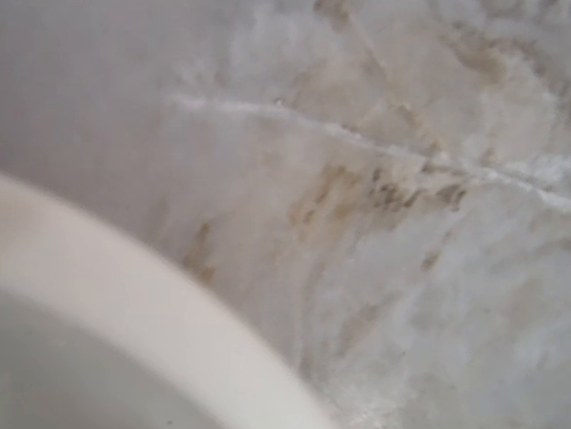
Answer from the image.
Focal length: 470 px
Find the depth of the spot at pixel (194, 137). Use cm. The depth is 9.0 centimetres.
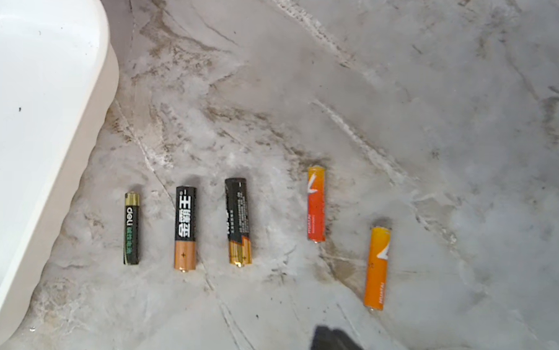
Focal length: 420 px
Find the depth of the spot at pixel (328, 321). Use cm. The depth is 27.8 centimetres.
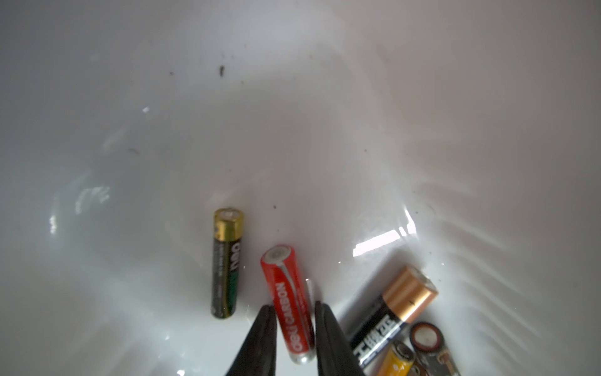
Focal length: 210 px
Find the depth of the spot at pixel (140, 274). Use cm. The depth is 8.9 centimetres.
